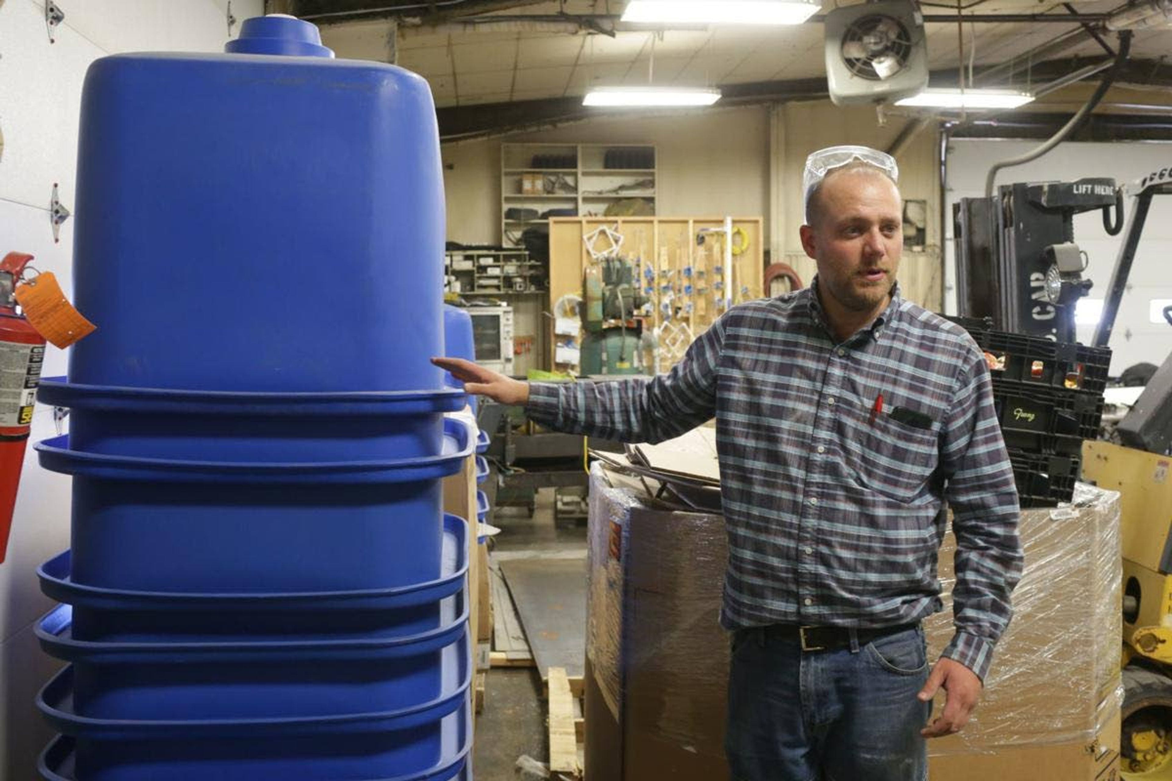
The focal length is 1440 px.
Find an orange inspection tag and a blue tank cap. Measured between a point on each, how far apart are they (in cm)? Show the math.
Orange inspection tag: at (52, 311), depth: about 204.6 cm
Blue tank cap: at (279, 37), depth: about 217.5 cm
Gap across the image: about 51.5 cm
Depth gap = 217.5 - 204.6 = 12.9 cm
Total distance = sqrt(gap across the image^2 + depth gap^2) = sqrt(51.5^2 + 12.9^2) = 53.1 cm
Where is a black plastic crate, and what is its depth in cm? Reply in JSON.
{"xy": [1040, 358], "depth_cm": 325.1}
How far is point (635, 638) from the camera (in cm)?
309.3
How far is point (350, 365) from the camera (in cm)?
209.9
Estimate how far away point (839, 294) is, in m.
2.46
